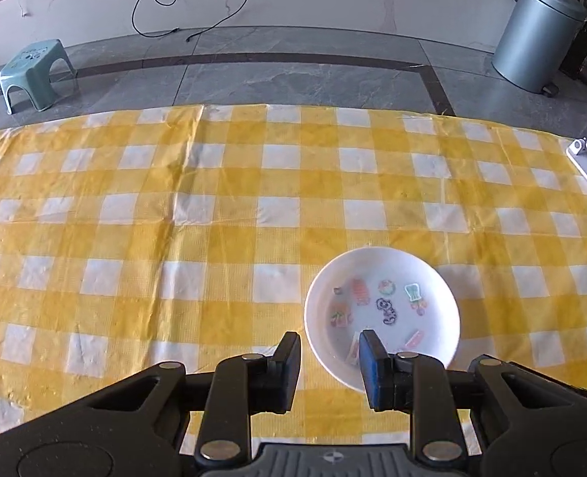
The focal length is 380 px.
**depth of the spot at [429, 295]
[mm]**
238 millimeters, roughly.

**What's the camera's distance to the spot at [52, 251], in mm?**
The spot at [52, 251] sits about 253 millimeters away.

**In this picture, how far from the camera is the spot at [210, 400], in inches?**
I'd estimate 3 inches.

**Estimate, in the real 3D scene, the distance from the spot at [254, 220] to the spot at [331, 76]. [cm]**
My estimate is 92 centimeters.

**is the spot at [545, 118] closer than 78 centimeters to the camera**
nope

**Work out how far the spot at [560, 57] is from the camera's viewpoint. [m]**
The depth is 0.99 meters.

